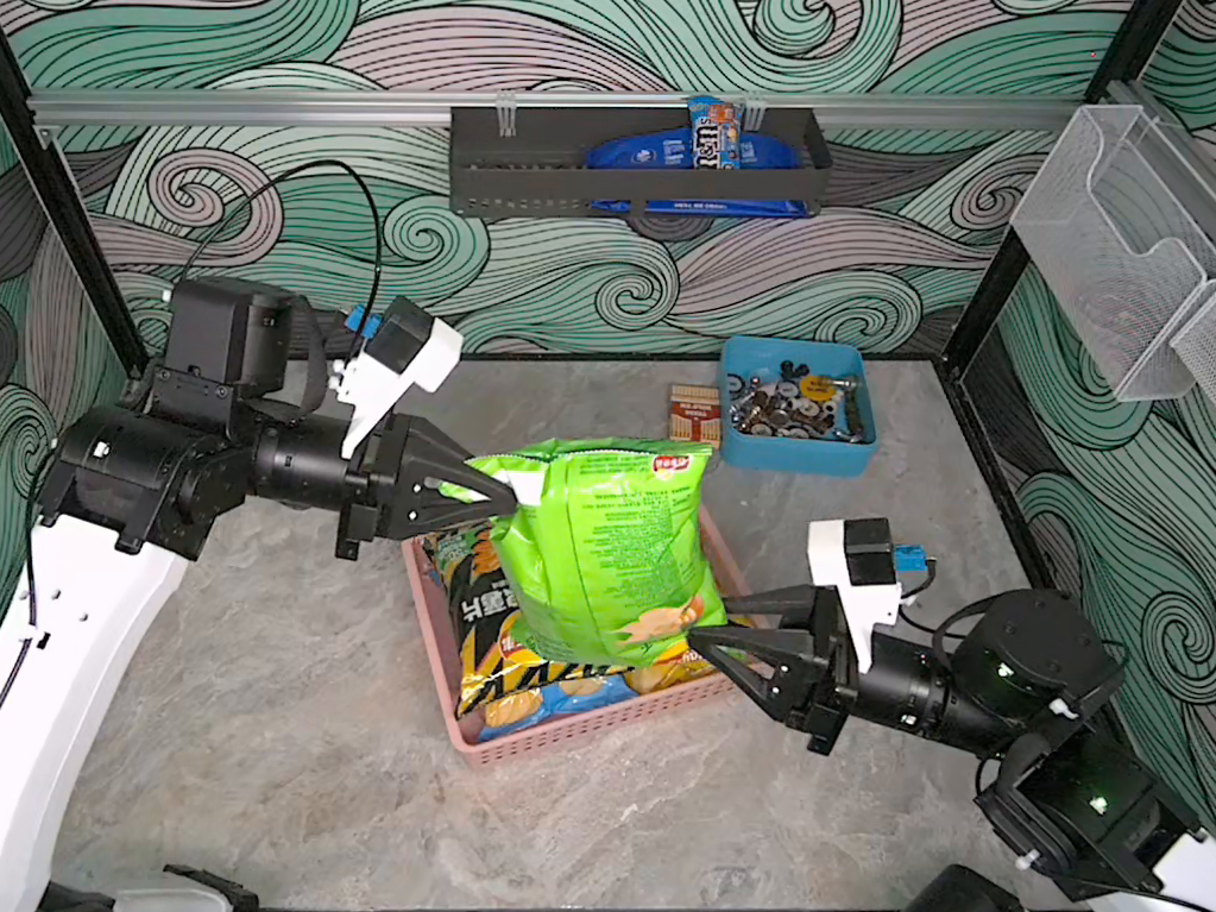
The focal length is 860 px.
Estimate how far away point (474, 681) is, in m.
0.805
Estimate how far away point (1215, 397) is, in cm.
71.7
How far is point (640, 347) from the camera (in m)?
1.272
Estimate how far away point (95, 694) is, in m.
0.422
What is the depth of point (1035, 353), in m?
1.108
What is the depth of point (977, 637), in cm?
49.0
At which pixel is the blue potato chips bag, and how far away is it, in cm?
(565, 702), 86.6 cm
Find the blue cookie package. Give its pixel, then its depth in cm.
(654, 150), 94.7 cm
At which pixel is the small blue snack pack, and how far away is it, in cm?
(714, 125), 92.6 cm
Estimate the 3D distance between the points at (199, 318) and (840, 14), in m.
0.779
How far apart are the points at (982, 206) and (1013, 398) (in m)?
0.257
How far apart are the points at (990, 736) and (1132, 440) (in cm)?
59.4
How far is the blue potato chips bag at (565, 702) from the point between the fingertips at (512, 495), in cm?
40.5
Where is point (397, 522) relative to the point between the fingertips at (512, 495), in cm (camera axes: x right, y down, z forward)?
-7.0, 1.6, -1.2
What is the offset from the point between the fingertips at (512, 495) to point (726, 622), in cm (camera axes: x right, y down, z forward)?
14.3, 8.8, 3.8
